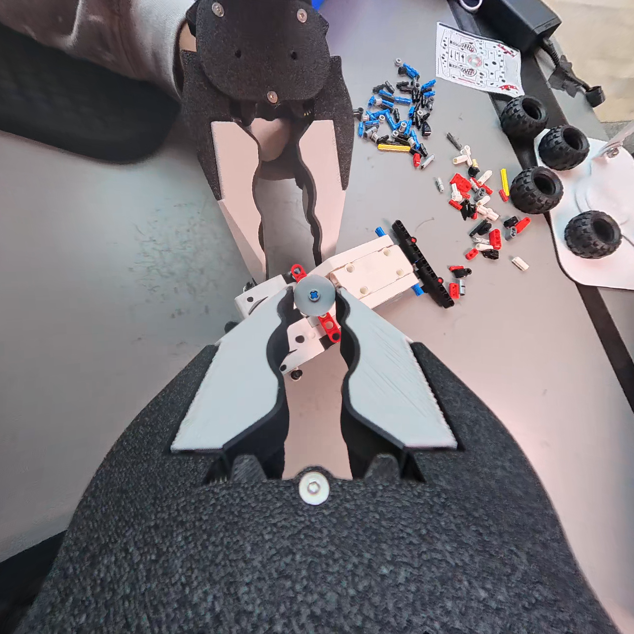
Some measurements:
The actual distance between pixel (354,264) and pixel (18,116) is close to 31.2 cm.
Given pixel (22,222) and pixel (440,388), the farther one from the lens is pixel (22,222).
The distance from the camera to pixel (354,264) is 17.0 cm.
